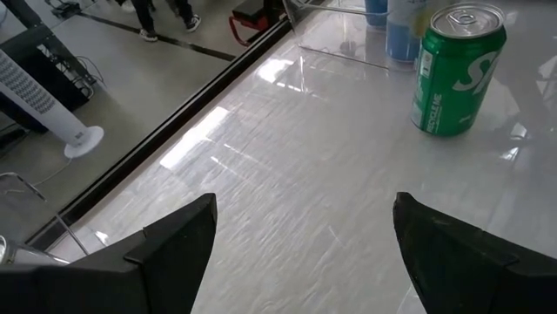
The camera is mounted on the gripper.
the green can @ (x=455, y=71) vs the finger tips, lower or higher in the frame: higher
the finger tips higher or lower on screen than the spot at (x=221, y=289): higher
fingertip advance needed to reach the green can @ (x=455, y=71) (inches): 6.3
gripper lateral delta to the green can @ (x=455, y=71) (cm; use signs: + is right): 14.3
